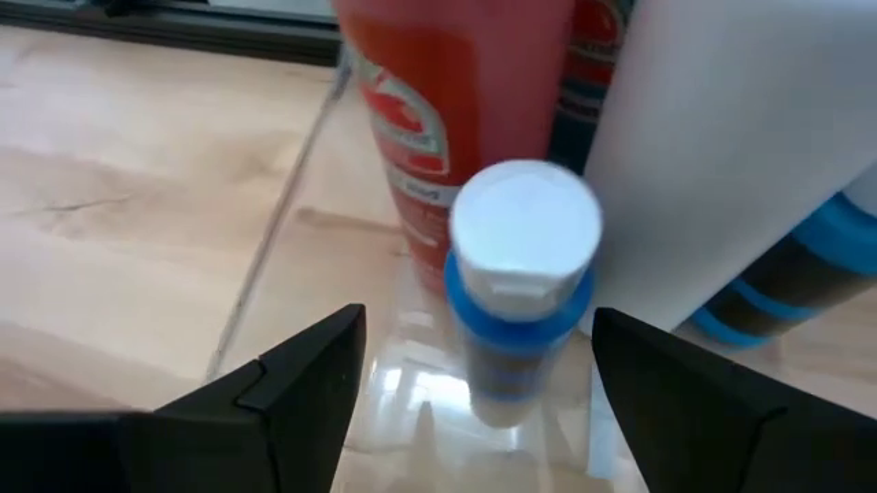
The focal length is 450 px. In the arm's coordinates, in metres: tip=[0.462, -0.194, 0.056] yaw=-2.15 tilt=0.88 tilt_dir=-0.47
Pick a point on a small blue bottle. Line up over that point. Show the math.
Small blue bottle: pixel (522, 280)
Spot straight below the gripper: (482, 324)
Error right in the image: about 0.009 m
Error up in the image: about -0.004 m
Image right, in the arm's axes = (cos(yaw), sin(yaw)) = (cos(-2.15), sin(-2.15)) = (-0.547, -0.837)
Image up, in the arm's axes = (-sin(yaw), cos(yaw)) = (0.837, -0.547)
Move = error right * image right + error up * image up = 0.009 * (-0.547, -0.837) + (-0.004) * (0.837, -0.547) = (-0.008, -0.005) m
New position = tip + move = (0.462, -0.194) + (-0.008, -0.005) = (0.454, -0.199) m
Length of the move = sqrt((-0.008)^2 + (-0.005)^2) = 0.009 m
Lined up to begin with (within 0.02 m)? 0.009 < 0.02, so yes
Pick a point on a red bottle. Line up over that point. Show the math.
Red bottle: pixel (458, 95)
Spot straight below the gripper: (482, 324)
Error right in the image: about -0.001 m
Error up in the image: about 0.031 m
Image right, in the arm's axes = (cos(yaw), sin(yaw)) = (cos(-2.15), sin(-2.15)) = (-0.547, -0.837)
Image up, in the arm's axes = (-sin(yaw), cos(yaw)) = (0.837, -0.547)
Move = error right * image right + error up * image up = -0.001 * (-0.547, -0.837) + 0.031 * (0.837, -0.547) = (0.026, -0.016) m
New position = tip + move = (0.462, -0.194) + (0.026, -0.016) = (0.488, -0.210) m
Length of the move = sqrt(0.026^2 + (-0.016)^2) = 0.031 m
Lined up to begin with (within 0.02 m)? 0.031 >= 0.02, so no
